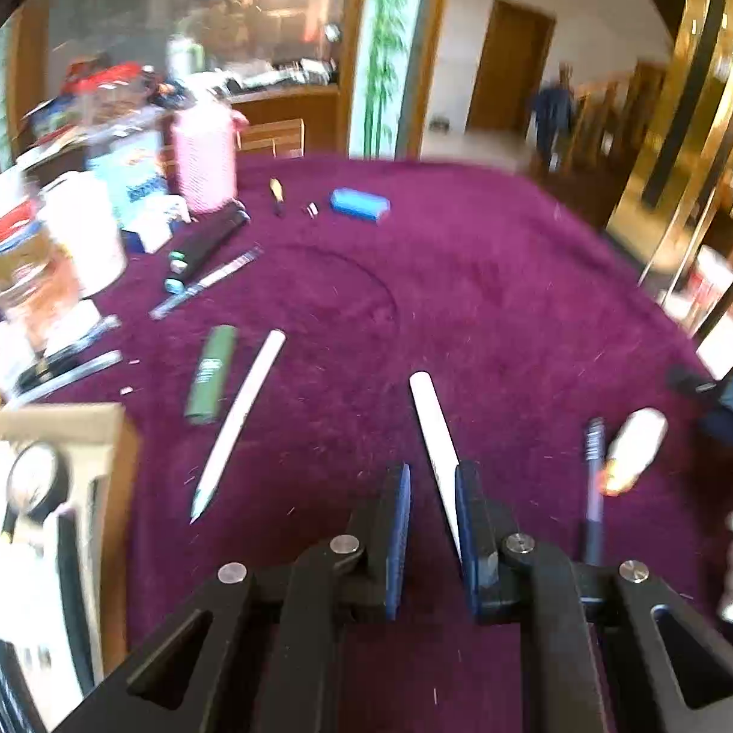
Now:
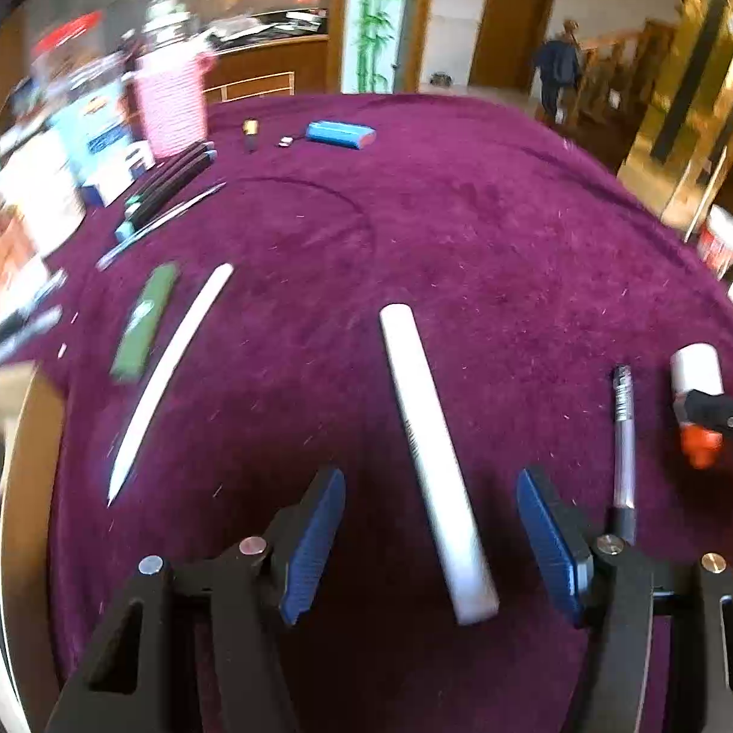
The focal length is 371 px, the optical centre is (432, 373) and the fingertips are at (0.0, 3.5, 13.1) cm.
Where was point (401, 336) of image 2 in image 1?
[424, 399]
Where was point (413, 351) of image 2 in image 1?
[435, 410]
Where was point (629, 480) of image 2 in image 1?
[596, 508]
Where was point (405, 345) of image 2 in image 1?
[429, 407]
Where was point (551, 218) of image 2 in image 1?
[542, 292]
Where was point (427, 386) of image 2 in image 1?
[446, 437]
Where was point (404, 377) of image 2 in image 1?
[429, 430]
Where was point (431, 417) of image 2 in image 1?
[450, 460]
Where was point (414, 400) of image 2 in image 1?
[437, 448]
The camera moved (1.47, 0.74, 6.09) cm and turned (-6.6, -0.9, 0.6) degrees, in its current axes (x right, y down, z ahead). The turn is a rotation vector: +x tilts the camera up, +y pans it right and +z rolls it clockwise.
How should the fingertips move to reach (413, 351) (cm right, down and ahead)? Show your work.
Same point in image 1: (435, 410)
Lens distortion: small
With the camera's turn undone = (435, 410) rotated by (6.6, 0.9, -0.6) degrees = (441, 367)
Shift in x = 441 - 413 = 28 px
Pixels from centre = 441 - 432 = 9 px
Depth = (focal length × move right - pixels from centre × move ahead) / shift = (371 × 1.47 - 9 × 6.09) / 28 = (545.37 - 54.81) / 28 = 490.56 / 28 = 17.5 cm
Right of the camera = (x - centre x) × depth / focal length = (413 - 432) × 17.5 / 371 = -0.9 cm
Down from the camera = (y - centre y) × depth / focal length = (351 - 373) × 17.5 / 371 = -1.0 cm
From the fingertips = (right, down, depth) - fingertips = (-0.9, -1.0, 17.5) - (0.0, 3.5, 13.1) = (-0.9, -4.5, 4.4) cm
Between the fingers? no
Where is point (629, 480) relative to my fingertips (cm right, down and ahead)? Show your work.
Same point in image 1: (596, 508)
Lens distortion: significant, but it mostly cancels in the depth
With the camera's turn undone = (596, 508) rotated by (6.6, 0.9, -0.6) degrees = (598, 460)
Shift in x = 598 - 629 = -31 px
Pixels from centre = 598 - 432 = 166 px
Depth = (focal length × move right - pixels from centre × move ahead) / shift = (371 × 1.47 - 166 × 6.09) / (-31) = (545.37 - 1010.94) / (-31) = -465.57 / (-31) = 15.0 cm
Right of the camera ≈ 9.2 cm
Down from the camera ≈ 5.0 cm
From the fingertips = (right, down, depth) - fingertips = (9.2, 5.0, 15.0) - (0.0, 3.5, 13.1) = (9.2, 1.5, 1.9) cm
Between the fingers? no
